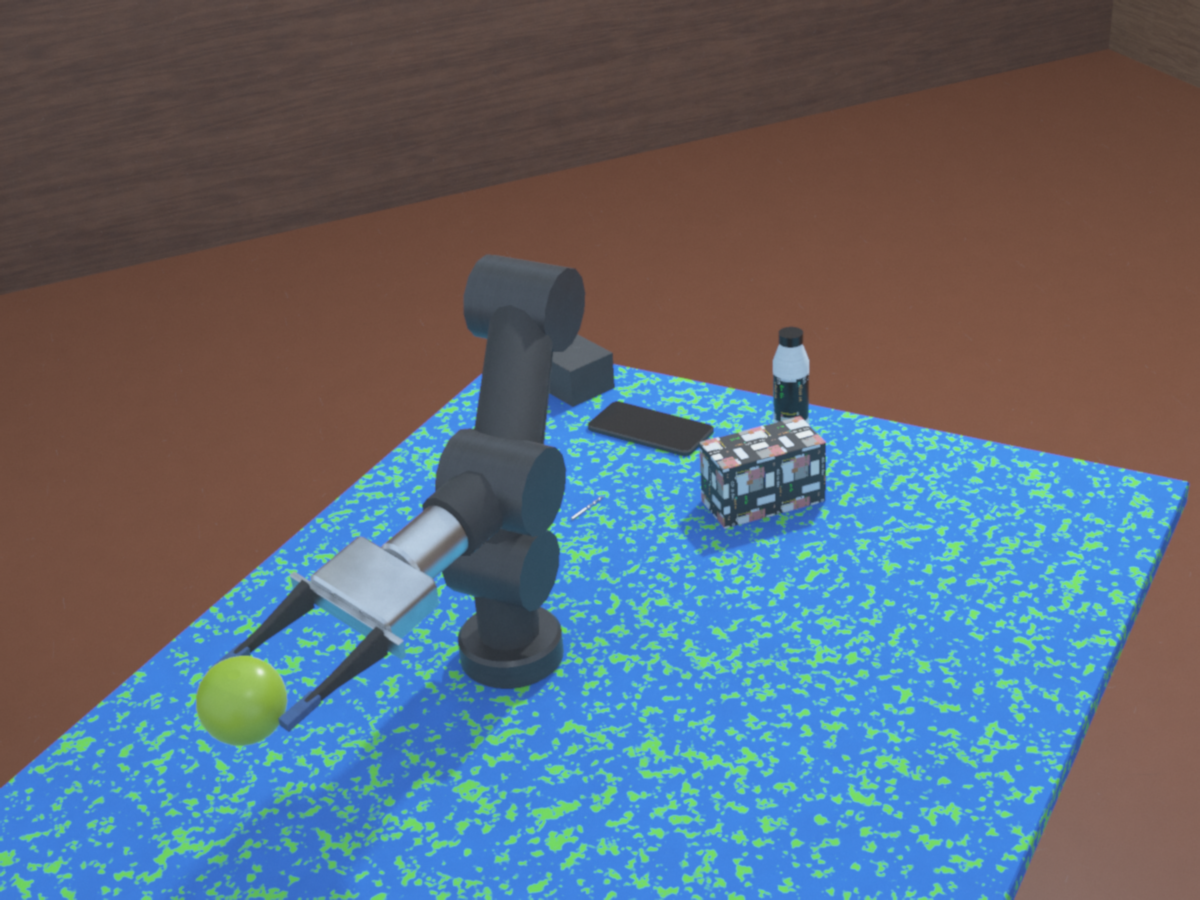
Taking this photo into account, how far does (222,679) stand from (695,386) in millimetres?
1020

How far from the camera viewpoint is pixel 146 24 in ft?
13.089

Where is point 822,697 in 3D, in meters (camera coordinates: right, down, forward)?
(0.218, 0.243, 1.669)

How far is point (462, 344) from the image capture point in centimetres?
377.9

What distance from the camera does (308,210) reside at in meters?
4.368

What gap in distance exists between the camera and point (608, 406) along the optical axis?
216.3 centimetres

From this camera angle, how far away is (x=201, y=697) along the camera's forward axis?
1.318 m

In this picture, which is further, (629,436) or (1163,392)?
(1163,392)

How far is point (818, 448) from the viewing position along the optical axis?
1.921 m

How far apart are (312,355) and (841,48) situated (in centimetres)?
189.3

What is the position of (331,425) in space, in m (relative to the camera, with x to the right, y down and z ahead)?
(-0.554, -0.051, 3.509)

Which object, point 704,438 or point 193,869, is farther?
point 704,438

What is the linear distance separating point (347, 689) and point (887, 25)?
3565 mm

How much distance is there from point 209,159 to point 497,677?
2.811m

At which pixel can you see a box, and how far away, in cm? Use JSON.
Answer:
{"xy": [762, 471], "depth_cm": 190.7}

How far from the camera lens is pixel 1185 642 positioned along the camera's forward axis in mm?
2744

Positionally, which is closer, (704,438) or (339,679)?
(339,679)

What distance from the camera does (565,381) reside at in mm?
2172
